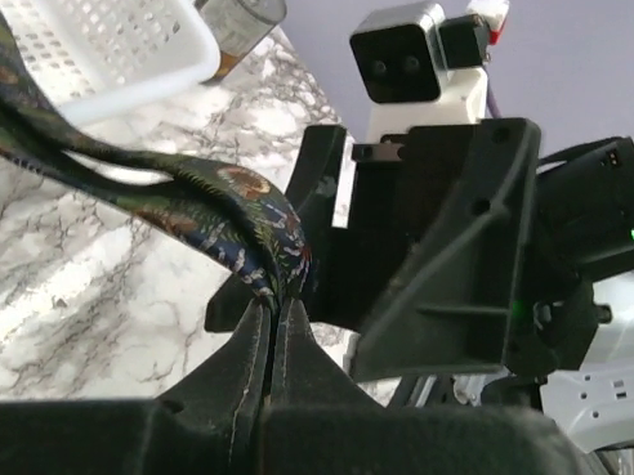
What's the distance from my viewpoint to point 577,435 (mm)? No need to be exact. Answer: 435
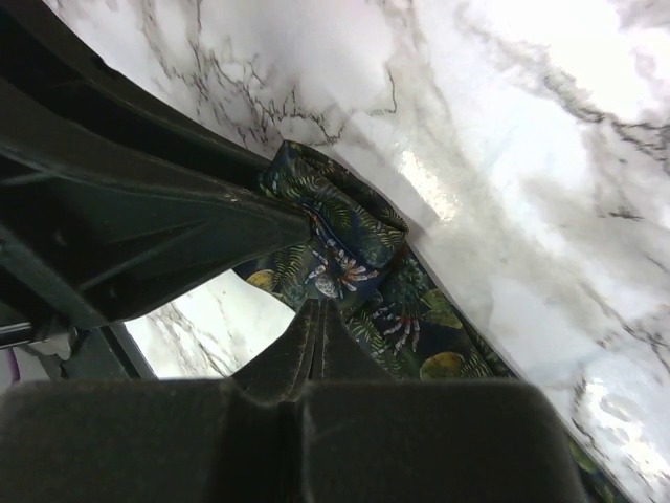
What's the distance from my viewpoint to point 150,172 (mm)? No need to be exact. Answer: 118
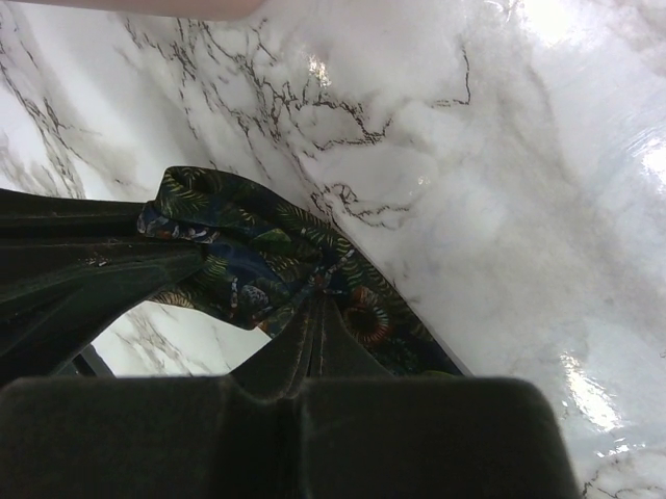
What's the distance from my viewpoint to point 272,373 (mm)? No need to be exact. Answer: 81
